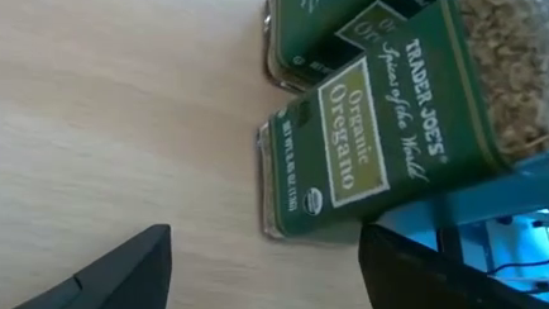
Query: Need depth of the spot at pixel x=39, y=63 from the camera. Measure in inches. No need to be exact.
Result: Approx. 4 in
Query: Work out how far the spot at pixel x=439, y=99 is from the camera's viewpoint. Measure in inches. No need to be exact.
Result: Approx. 3 in
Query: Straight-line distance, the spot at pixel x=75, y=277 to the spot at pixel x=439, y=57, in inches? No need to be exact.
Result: Approx. 3 in
